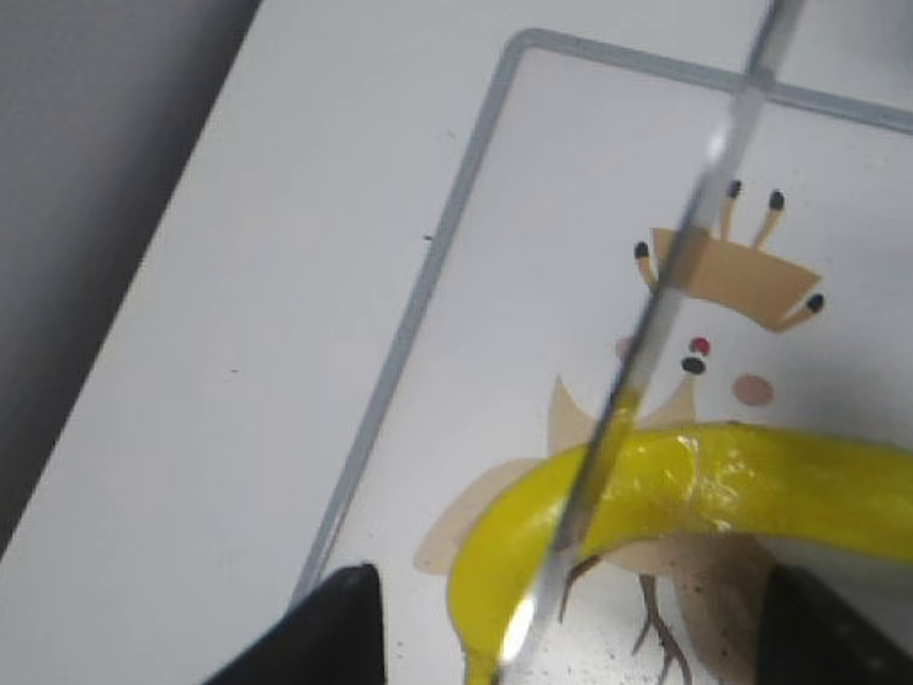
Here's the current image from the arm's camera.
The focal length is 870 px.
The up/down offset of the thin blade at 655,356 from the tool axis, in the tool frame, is 0.021 m down.
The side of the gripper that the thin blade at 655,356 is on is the right.
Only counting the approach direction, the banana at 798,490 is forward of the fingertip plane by 0.131 m.
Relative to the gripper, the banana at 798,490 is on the right.
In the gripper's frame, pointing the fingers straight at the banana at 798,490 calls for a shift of 0.069 m right and 0.042 m down.
